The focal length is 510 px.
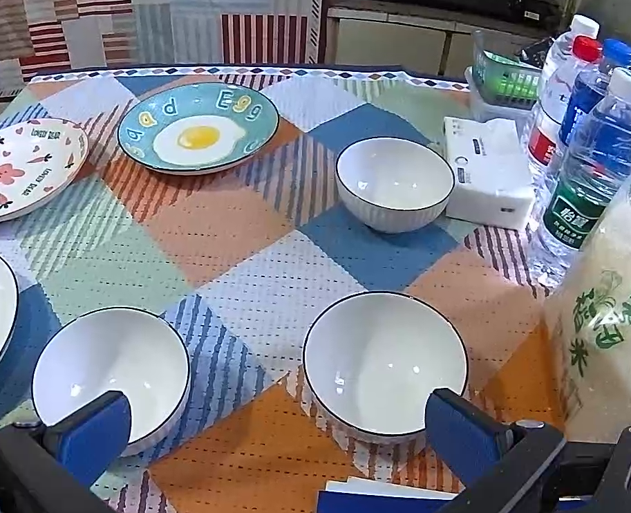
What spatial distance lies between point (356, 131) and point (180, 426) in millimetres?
436

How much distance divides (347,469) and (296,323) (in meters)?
0.137

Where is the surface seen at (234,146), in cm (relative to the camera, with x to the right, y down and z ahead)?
(-9.6, -13.2, 60.7)

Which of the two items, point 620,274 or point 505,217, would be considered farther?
point 505,217

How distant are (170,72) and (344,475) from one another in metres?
0.651

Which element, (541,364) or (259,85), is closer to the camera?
(541,364)

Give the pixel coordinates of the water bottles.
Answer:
(595, 162)

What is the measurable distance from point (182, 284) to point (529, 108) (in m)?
0.482

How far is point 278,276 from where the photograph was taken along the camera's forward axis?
18.87 inches

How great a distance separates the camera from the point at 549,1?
1.345 metres

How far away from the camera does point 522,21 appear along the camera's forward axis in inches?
53.18

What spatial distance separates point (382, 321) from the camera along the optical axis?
40.1 cm

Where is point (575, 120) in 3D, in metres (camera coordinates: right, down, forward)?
(0.244, -0.128, 0.428)

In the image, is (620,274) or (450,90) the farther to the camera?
(450,90)

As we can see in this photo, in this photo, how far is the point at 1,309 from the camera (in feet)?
1.359

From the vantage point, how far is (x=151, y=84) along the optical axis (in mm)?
730

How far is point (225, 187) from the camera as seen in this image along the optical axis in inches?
22.30

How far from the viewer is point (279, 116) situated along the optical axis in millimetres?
670
